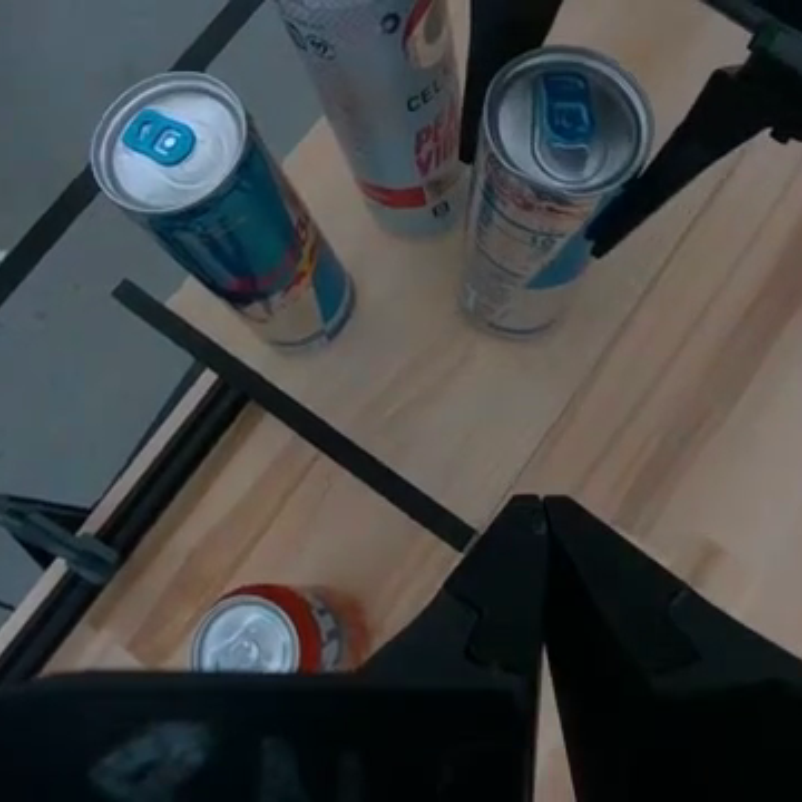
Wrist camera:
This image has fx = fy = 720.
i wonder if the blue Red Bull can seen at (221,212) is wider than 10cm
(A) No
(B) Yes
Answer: A
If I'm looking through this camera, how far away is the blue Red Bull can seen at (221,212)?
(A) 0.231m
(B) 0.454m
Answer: A
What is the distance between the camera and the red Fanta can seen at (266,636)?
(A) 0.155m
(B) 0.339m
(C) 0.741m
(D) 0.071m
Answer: B
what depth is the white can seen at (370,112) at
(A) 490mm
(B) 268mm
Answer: B
